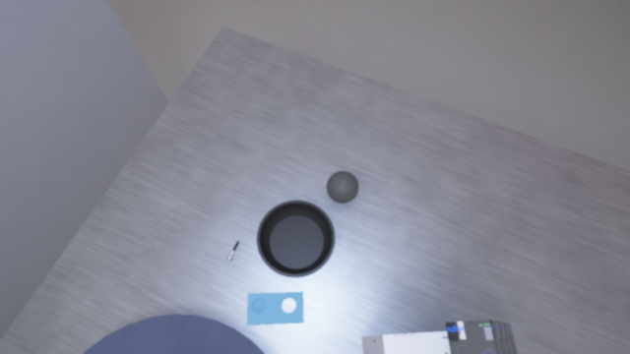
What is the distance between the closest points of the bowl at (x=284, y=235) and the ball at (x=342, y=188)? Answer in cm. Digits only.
2.1
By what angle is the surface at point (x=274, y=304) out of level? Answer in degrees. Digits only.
0
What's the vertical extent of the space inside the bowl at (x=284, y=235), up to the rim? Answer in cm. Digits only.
2.0
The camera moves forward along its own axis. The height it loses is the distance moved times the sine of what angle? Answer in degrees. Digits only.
67
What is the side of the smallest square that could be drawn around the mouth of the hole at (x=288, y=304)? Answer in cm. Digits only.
1.6
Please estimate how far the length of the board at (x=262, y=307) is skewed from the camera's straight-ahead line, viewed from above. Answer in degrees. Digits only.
88
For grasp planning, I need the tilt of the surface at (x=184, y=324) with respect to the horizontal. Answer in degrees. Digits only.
22
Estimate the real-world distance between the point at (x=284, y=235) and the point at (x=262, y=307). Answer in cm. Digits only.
8.5
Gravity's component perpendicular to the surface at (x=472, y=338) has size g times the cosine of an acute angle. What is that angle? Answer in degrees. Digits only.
29
